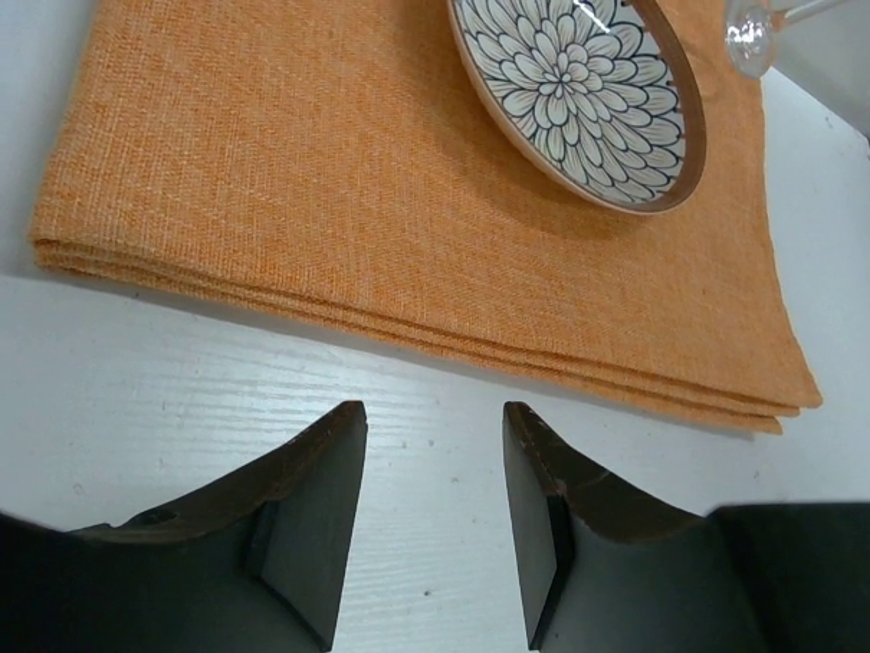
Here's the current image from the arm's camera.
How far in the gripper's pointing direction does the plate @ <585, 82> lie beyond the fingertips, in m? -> 0.281 metres.
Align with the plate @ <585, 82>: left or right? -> Right.
